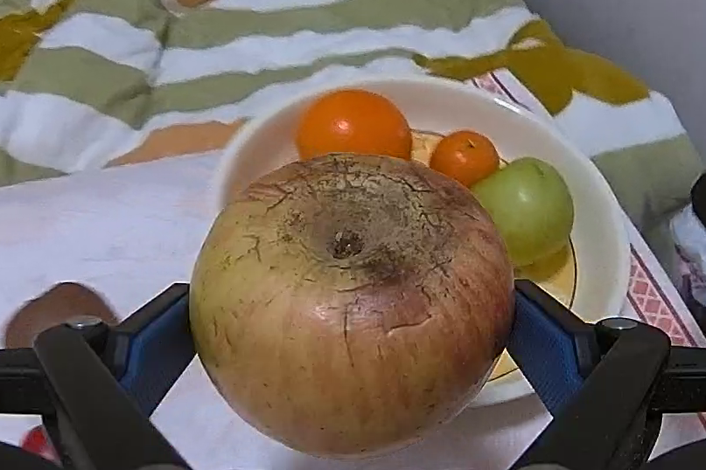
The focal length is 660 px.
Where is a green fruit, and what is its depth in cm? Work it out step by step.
Location: (527, 197)
Endpoints: (506, 164), (555, 251)
Size in the image = √((555 − 506)² + (251 − 164)²) = 100 px
True size ≈ 4.7 cm
Distance from the camera = focal length × true size ÷ size in the image = 660 × 4.7 ÷ 100 = 31.0 cm
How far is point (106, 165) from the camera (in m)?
0.59
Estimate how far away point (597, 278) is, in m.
0.29
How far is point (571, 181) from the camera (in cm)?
33.9
